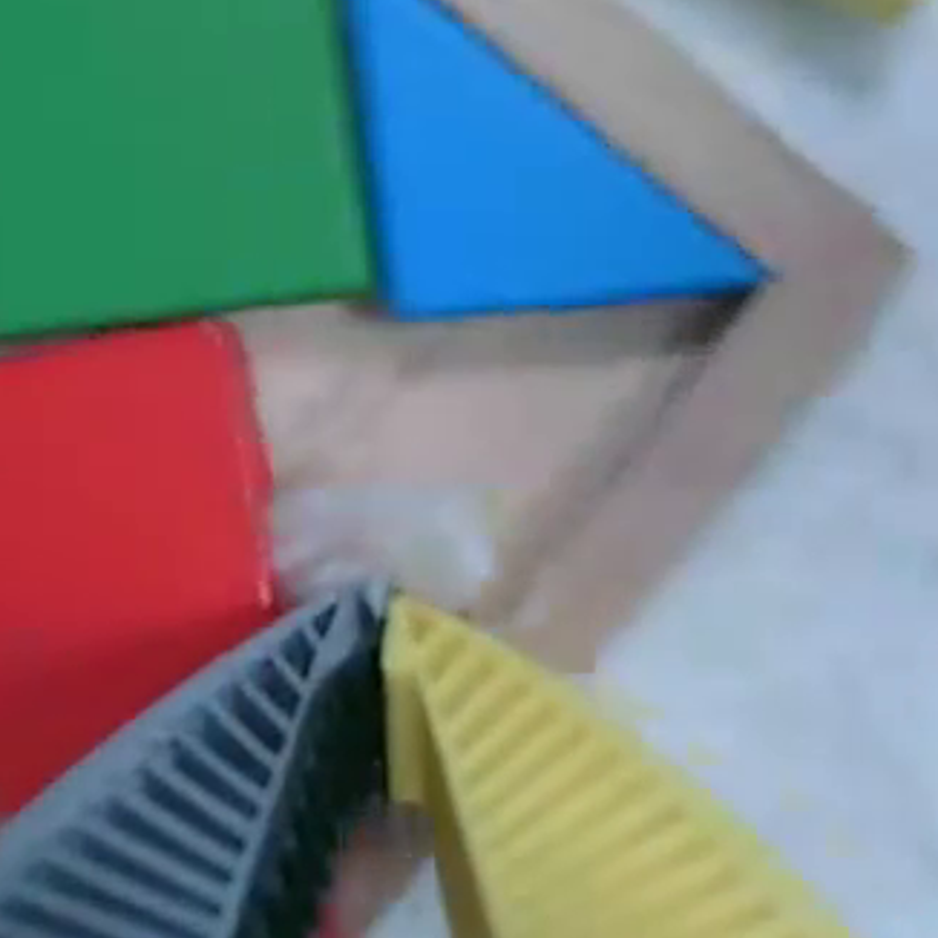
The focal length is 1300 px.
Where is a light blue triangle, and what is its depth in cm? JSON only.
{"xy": [502, 182], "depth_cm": 11.7}
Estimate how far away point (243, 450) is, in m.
0.12
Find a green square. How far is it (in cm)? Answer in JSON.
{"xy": [145, 110], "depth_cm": 11.5}
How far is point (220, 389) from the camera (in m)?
0.12
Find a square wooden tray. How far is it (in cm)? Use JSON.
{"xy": [723, 424], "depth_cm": 12.0}
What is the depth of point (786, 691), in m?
0.13
